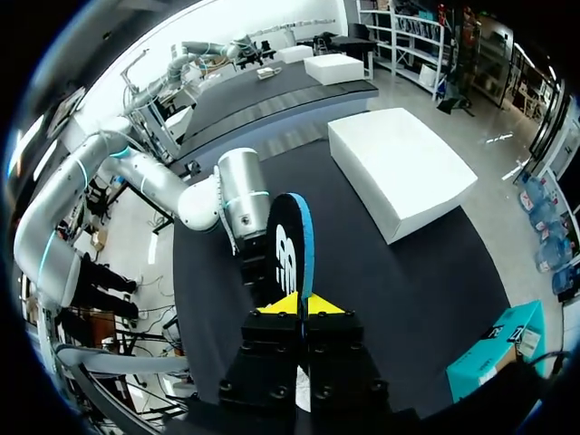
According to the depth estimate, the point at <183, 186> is 0.410 m from the camera.
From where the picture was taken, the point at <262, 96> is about 1.050 m away.
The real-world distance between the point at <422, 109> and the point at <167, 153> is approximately 3.281 m.
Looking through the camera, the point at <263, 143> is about 0.762 m away.
